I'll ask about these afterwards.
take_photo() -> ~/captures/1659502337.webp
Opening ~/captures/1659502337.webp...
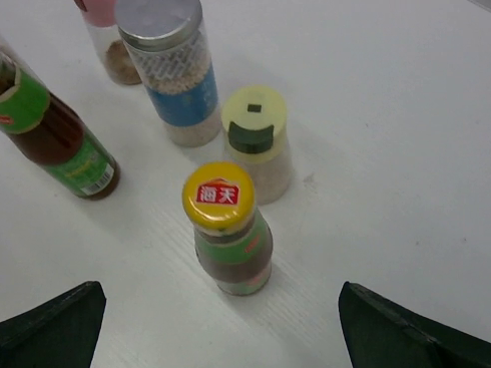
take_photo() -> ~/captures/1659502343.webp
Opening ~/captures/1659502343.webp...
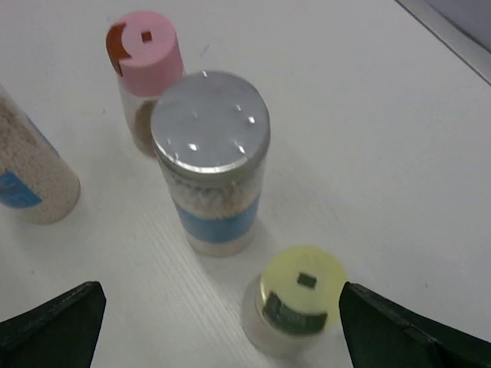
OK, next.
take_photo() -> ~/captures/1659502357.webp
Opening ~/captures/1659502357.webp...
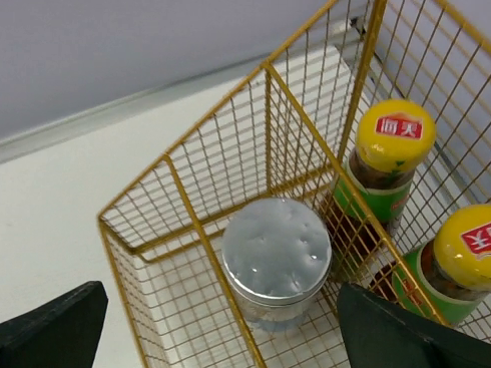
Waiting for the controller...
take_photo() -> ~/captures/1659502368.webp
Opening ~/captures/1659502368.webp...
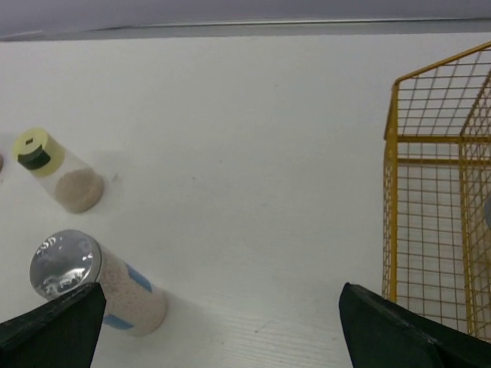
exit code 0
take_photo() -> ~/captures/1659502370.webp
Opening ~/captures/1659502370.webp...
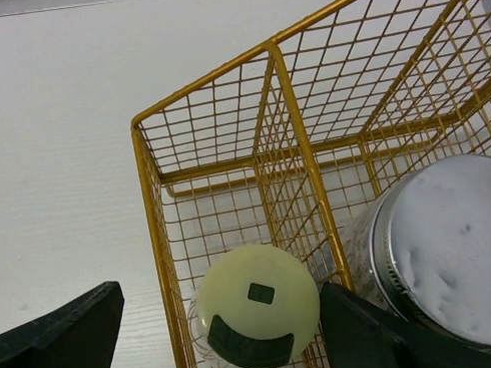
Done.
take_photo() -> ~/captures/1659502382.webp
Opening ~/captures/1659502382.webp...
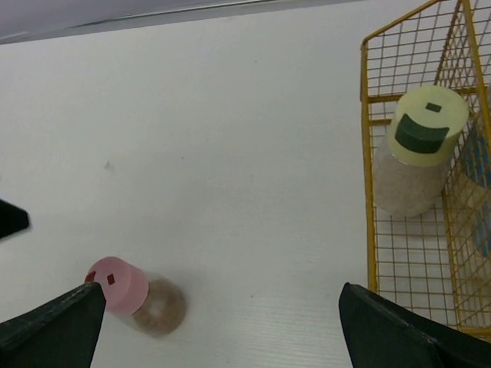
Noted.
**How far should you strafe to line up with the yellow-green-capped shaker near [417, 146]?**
Close to 0.135 metres to the right.

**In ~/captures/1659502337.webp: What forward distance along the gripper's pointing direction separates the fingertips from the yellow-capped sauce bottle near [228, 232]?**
Approx. 0.037 metres.

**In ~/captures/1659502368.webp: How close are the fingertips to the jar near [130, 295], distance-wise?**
I estimate 0.217 metres.

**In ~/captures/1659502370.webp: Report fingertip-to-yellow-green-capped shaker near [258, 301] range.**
The yellow-green-capped shaker near [258, 301] is 0.015 metres away.

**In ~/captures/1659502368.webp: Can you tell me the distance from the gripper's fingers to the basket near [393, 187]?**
I'd put it at 0.202 metres.

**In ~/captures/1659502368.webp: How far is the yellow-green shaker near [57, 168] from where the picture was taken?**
About 0.446 metres.

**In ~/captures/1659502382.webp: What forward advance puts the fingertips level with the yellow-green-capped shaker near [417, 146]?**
0.140 metres more.

